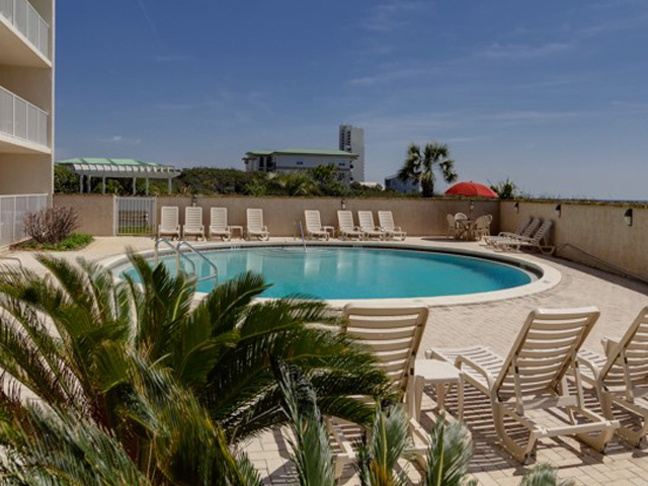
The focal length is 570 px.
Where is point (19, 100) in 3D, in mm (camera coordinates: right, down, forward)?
(-8812, -4120, 16500)

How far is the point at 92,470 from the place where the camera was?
212cm

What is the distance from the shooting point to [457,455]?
2463 millimetres

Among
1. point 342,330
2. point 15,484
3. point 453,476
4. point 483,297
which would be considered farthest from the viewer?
point 483,297

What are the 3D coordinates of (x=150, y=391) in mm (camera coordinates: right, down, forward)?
(-836, 714, 2744)

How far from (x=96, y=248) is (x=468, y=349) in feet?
45.9

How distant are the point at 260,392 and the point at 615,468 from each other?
111 inches

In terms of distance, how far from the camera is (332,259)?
62.5ft

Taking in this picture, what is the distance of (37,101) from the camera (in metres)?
19.7

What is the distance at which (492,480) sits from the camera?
161 inches

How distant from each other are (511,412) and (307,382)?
2.44m

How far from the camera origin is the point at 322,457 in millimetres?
2273

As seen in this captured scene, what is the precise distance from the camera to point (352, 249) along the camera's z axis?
20.8m

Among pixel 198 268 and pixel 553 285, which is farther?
pixel 198 268

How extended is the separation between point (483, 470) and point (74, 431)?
10.2 feet

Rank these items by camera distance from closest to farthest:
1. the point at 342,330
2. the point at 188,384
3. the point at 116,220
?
the point at 188,384 < the point at 342,330 < the point at 116,220

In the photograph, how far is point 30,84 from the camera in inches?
771

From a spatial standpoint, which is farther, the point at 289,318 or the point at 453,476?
the point at 289,318

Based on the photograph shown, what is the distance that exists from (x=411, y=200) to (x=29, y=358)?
21.3 meters

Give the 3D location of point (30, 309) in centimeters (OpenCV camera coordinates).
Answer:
(-197, 45, 383)

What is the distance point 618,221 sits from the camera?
50.8 feet

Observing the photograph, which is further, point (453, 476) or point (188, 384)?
point (188, 384)

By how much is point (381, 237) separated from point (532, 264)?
716 cm
